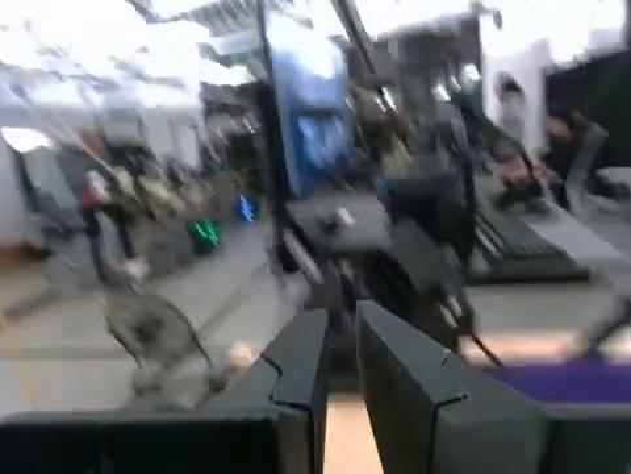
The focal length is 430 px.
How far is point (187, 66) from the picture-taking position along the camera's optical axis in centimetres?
488.4

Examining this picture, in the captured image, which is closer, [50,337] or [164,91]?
[50,337]

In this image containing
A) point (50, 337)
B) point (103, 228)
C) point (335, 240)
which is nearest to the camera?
point (335, 240)

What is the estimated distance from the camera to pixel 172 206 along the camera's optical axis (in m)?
4.711

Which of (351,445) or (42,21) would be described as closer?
(351,445)

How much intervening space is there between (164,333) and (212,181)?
3377mm

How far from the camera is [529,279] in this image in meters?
0.898

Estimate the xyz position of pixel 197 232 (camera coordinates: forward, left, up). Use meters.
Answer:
(4.928, 1.382, 0.053)

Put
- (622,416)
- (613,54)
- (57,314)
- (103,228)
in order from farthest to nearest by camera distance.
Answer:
(103,228) → (57,314) → (613,54) → (622,416)

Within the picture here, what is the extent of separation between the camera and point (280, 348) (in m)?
0.077

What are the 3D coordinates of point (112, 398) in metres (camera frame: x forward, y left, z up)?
(2.278, 1.123, -0.890)

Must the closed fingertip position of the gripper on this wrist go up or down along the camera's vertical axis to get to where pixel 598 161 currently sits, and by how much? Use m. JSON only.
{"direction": "up", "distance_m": 0.451}

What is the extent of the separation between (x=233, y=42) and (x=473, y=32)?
8.829 ft

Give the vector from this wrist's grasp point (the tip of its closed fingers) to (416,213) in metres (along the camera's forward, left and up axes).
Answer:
(0.245, -0.077, 0.039)

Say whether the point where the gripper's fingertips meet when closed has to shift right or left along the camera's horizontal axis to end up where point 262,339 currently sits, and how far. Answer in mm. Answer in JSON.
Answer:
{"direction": "left", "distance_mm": 365}

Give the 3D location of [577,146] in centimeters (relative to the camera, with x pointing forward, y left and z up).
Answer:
(261.5, -157.5, 54.1)

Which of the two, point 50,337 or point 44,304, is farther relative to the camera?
point 44,304

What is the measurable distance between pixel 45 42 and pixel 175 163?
6.025ft

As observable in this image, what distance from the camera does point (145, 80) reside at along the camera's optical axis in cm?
480.2

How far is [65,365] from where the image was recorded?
2.723 meters

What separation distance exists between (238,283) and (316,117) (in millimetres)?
2945

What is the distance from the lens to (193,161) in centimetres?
518.7

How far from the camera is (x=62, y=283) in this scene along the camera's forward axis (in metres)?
4.475

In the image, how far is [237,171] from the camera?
220.13 inches

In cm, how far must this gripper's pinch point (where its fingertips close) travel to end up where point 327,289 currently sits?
22.3

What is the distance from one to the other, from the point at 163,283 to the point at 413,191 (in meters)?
4.122

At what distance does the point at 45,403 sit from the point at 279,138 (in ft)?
7.447
